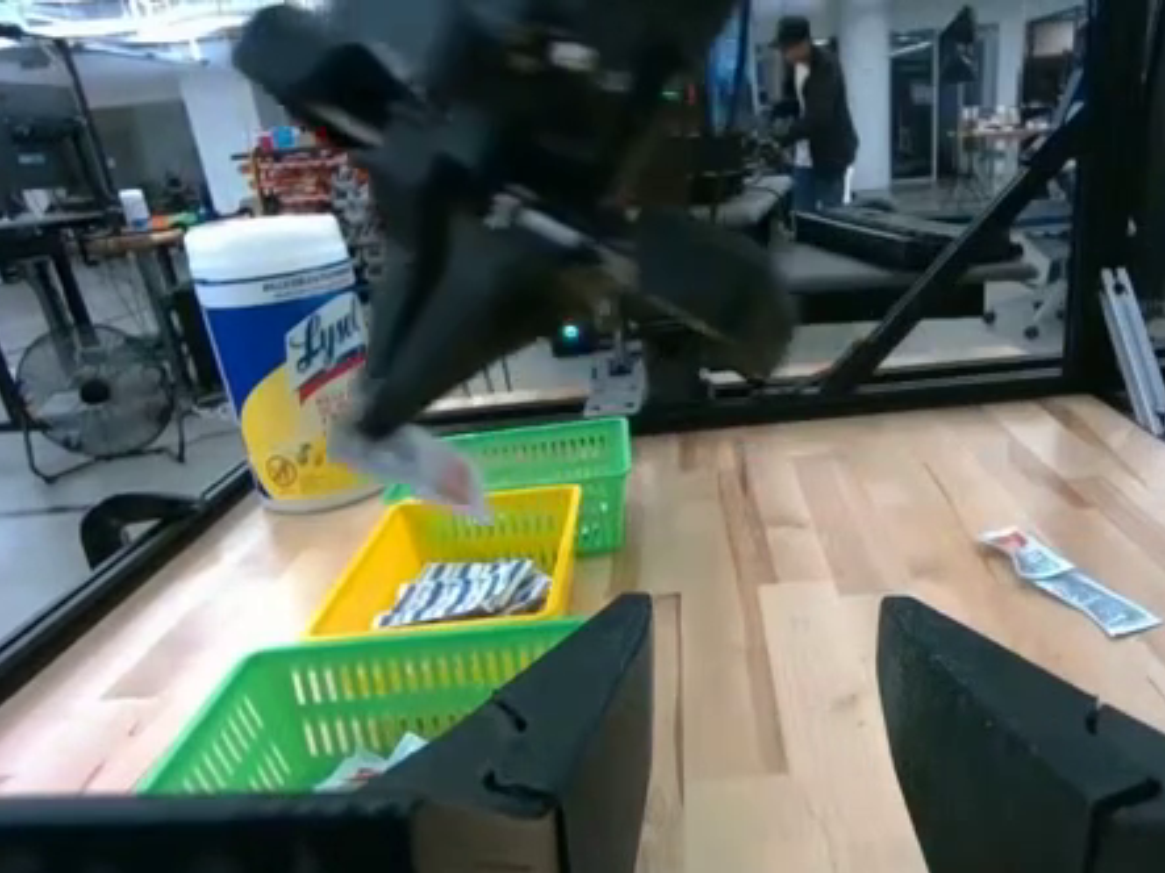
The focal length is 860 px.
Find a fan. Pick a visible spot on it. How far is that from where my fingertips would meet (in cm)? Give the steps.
Where the fingertips would meet: at (771, 631), depth ≈ 11.0 cm
Fan: at (95, 390), depth ≈ 330.8 cm
Ahead = object depth − fingertip depth = 330.8 − 11.0 = 319.8 cm
Right of the fingertips ≈ -234.6 cm
Down from the fingertips ≈ -37.9 cm
Straight-line distance = √(ahead² + right² + down²) = √(319.8² + (-234.6)² + (-37.9)²) = 398.4 cm
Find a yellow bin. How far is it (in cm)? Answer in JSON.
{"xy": [416, 537], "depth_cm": 56.0}
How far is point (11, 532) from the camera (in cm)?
273.7
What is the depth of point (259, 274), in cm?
63.7
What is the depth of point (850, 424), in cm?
78.8
